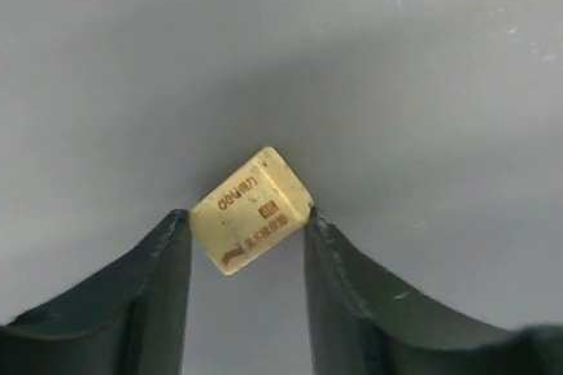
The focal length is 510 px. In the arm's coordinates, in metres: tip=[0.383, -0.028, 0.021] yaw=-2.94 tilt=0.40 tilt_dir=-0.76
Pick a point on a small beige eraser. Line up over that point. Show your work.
Small beige eraser: at (261, 203)
Going straight down, the gripper lands at: (247, 223)
Error right in the image: about 0.006 m
Error up in the image: about 0.013 m
Image right, in the arm's axes = (cos(yaw), sin(yaw)) = (cos(-2.94), sin(-2.94)) = (-0.980, -0.200)
Image up, in the arm's axes = (-sin(yaw), cos(yaw)) = (0.200, -0.980)
Move = error right * image right + error up * image up = 0.006 * (-0.980, -0.200) + 0.013 * (0.200, -0.980) = (-0.003, -0.014) m
Goal = tip + move = (0.383, -0.028) + (-0.003, -0.014) = (0.380, -0.042) m
Length of the move = sqrt((-0.003)^2 + (-0.014)^2) = 0.014 m
Already lined up (within 0.02 m)? 0.014 < 0.02, so yes
